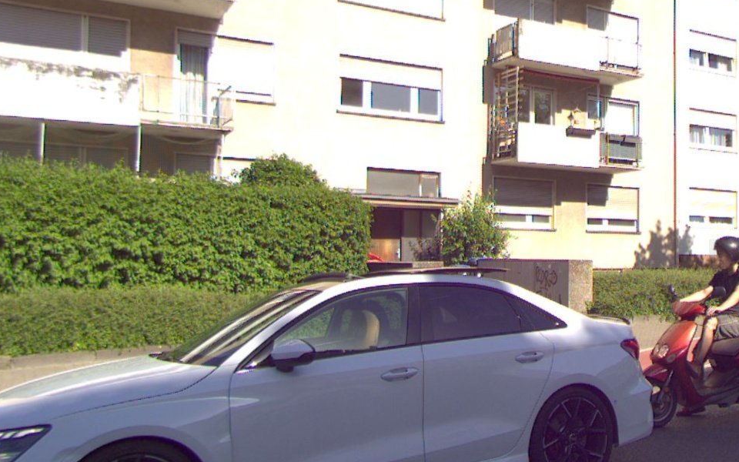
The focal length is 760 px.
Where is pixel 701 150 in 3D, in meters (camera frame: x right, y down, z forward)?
(11.73, -2.76, 25.34)

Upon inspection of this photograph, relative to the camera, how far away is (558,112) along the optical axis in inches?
904

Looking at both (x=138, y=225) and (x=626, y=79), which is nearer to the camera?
(x=138, y=225)

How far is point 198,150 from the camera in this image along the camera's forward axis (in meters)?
18.5

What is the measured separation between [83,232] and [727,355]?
10.3 m

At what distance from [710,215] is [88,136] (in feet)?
66.2

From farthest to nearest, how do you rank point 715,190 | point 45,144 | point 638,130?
point 715,190, point 638,130, point 45,144

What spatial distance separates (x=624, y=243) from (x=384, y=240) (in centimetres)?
868

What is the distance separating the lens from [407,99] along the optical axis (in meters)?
20.6

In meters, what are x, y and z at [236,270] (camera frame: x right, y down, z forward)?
(-2.35, 0.69, 14.51)

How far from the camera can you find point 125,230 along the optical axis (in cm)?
1356

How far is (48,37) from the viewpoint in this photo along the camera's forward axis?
688 inches

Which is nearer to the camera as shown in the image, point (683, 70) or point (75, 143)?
point (75, 143)

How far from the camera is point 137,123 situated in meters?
17.2

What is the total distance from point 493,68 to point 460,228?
218 inches

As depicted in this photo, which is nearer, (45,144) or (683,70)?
(45,144)

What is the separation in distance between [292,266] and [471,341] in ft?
33.9

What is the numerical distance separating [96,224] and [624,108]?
17371 millimetres

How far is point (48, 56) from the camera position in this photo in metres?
17.5

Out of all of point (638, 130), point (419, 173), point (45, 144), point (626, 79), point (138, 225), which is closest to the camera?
point (138, 225)

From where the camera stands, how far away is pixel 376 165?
2040 centimetres

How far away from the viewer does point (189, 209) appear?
14.1m

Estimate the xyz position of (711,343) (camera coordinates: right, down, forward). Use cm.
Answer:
(321, 102, 672)
